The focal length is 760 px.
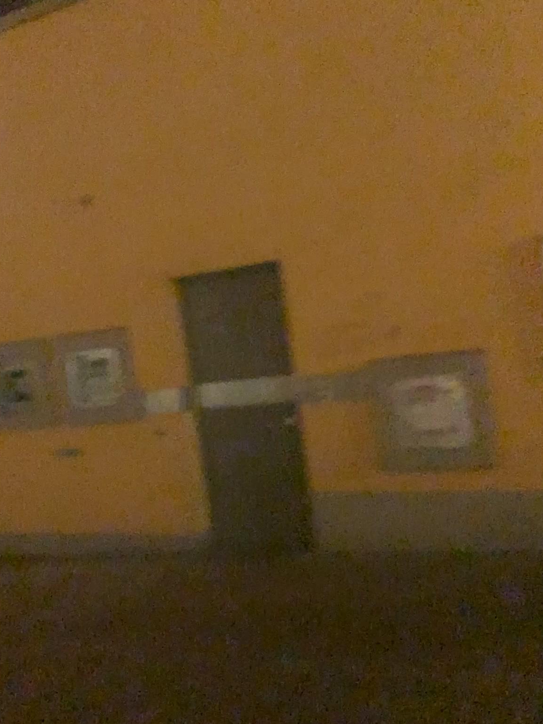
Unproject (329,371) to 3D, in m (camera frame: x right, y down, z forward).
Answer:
(0.38, 0.06, 5.00)

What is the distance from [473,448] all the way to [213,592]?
1831 millimetres

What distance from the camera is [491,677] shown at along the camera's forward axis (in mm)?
3174

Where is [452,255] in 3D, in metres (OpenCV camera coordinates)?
(1.08, -0.64, 4.58)

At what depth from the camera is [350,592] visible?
171 inches

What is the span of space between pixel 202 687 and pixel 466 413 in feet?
7.35

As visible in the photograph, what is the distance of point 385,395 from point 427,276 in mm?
792

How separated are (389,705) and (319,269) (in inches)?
109

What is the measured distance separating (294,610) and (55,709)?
139 cm

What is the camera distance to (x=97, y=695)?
349 cm

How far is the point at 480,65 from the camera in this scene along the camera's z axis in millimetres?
4403

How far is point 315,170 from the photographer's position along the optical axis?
16.1 ft

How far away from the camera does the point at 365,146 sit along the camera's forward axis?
474 centimetres

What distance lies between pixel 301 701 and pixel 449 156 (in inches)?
122

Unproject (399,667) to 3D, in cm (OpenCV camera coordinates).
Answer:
(57, 135, 336)

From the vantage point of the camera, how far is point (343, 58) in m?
4.75

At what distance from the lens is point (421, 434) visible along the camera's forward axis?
4.77m

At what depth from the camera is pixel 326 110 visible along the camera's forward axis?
15.8 feet
